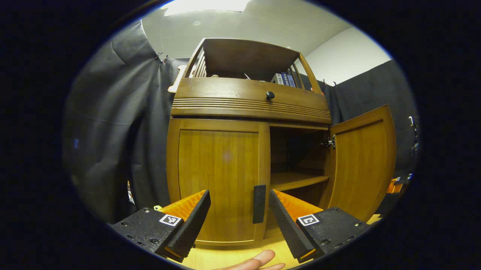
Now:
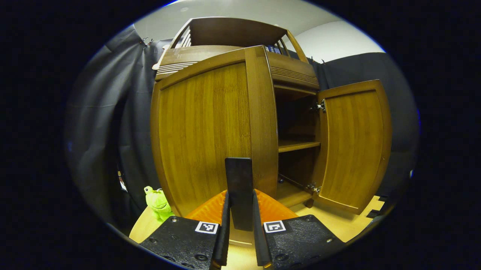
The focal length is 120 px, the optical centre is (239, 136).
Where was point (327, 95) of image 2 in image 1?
[338, 130]
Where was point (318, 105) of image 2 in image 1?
[329, 141]
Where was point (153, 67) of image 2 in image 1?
[169, 89]
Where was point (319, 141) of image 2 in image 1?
[328, 176]
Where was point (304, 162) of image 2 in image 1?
[311, 194]
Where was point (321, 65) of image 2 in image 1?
[333, 89]
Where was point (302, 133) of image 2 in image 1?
[311, 166]
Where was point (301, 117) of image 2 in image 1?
[311, 151]
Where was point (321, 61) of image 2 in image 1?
[333, 84]
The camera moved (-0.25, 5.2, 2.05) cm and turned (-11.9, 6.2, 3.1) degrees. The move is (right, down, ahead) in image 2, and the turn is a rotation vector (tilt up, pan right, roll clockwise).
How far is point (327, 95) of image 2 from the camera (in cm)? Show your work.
Same point in image 1: (338, 130)
Lens distortion: too large to triangulate
Depth ≈ 30.2 cm
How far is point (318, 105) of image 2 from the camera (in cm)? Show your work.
Same point in image 1: (329, 141)
Lens distortion: too large to triangulate
Depth ≈ 33.7 cm
